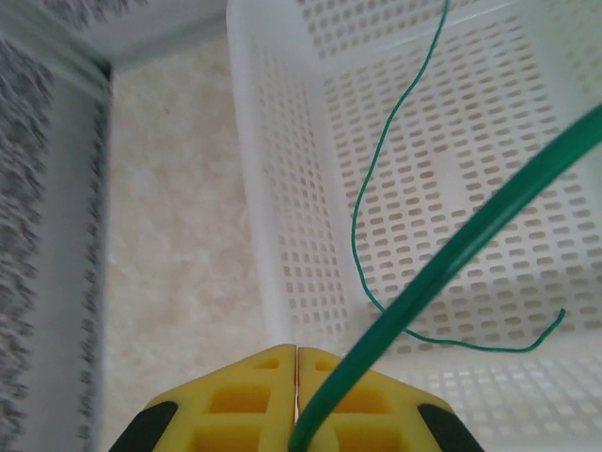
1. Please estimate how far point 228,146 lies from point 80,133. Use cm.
Around 22.9 cm, point to point.
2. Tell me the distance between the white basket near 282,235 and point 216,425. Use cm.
Roughly 19.8 cm.
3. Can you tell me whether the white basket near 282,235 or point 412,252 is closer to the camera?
The white basket near 282,235 is closest.
